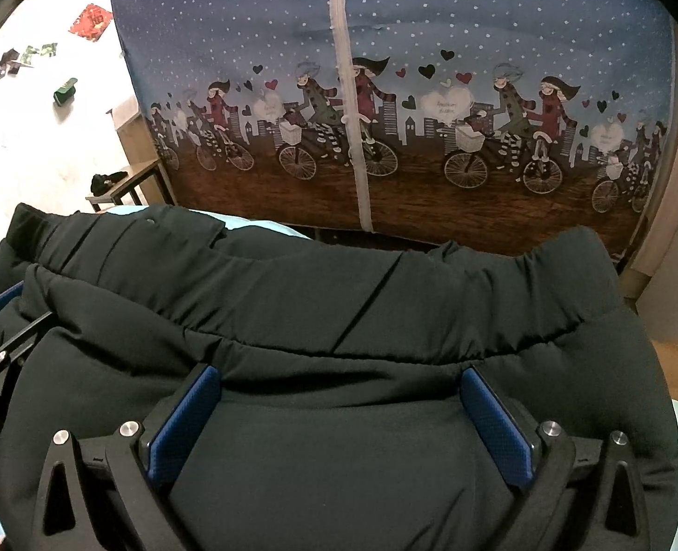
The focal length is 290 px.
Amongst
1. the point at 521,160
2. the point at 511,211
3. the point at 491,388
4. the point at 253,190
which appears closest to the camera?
the point at 491,388

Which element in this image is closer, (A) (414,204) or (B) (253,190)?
(A) (414,204)

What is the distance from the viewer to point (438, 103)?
42.3 cm

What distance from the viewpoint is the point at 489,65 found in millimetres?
334

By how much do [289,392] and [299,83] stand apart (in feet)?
1.857

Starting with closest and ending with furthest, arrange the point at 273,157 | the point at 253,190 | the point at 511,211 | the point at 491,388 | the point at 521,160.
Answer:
the point at 491,388, the point at 521,160, the point at 511,211, the point at 273,157, the point at 253,190

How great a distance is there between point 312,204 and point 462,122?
0.408 metres

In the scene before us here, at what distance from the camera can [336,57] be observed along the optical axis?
16.28 inches

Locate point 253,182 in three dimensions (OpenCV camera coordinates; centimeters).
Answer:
(-22.7, -24.7, 70.9)

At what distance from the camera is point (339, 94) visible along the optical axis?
1.539 ft

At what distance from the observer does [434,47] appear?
348mm

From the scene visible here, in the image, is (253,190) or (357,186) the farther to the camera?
(253,190)

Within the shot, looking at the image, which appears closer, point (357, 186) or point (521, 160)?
point (521, 160)

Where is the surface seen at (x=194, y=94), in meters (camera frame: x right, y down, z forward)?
(-0.376, -0.476, 0.562)

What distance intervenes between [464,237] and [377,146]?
0.949 feet

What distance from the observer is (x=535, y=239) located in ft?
1.791

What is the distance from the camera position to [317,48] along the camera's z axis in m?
0.409

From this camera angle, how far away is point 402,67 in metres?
0.394

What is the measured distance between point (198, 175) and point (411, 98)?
66.3cm

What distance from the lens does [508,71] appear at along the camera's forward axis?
32.7cm

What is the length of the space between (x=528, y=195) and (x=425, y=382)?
562 mm

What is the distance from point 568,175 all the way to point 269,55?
0.656m

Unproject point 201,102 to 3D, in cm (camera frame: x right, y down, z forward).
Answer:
(-35.4, -44.8, 57.5)
